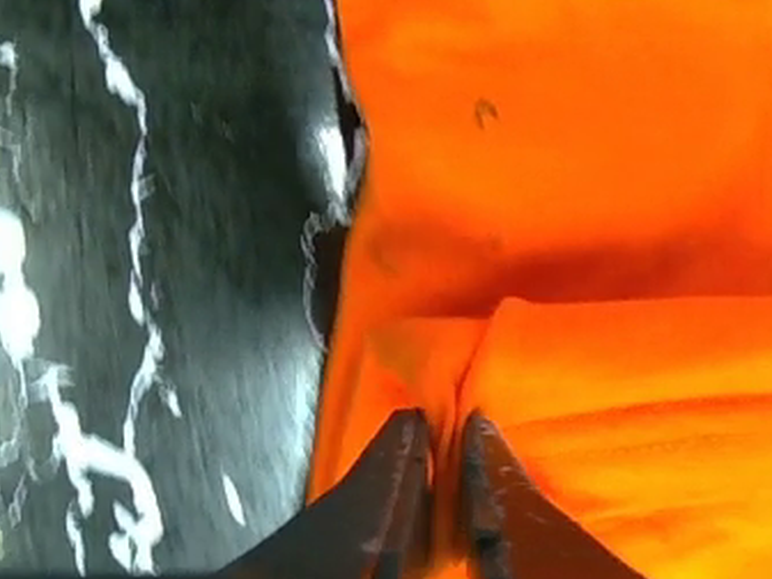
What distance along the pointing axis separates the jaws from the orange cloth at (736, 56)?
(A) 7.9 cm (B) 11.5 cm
(A) 7.9 cm
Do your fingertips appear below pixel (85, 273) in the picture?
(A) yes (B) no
(A) yes
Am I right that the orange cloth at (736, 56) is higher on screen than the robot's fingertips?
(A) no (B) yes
(B) yes
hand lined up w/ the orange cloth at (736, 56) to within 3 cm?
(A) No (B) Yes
(A) No
